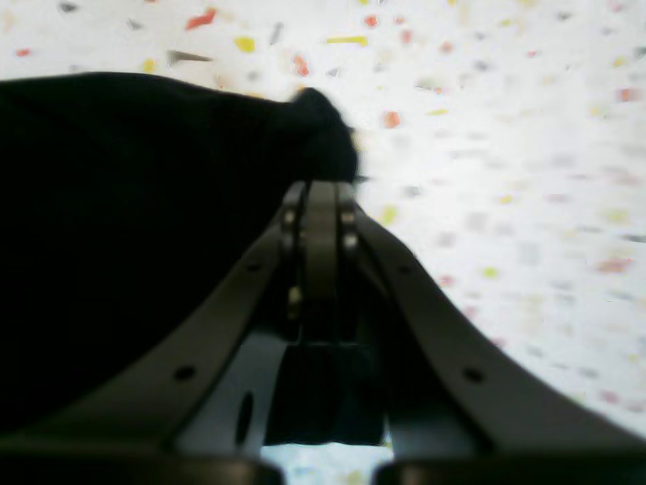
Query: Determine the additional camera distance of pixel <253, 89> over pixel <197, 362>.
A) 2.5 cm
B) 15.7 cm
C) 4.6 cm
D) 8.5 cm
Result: B)
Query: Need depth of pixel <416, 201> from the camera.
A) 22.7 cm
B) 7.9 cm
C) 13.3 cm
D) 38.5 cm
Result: A)
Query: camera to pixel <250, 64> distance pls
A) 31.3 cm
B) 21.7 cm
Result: B)
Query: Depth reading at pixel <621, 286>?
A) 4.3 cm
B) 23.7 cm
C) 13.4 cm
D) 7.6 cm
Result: B)
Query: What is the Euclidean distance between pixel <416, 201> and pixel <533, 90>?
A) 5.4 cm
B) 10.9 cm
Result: B)
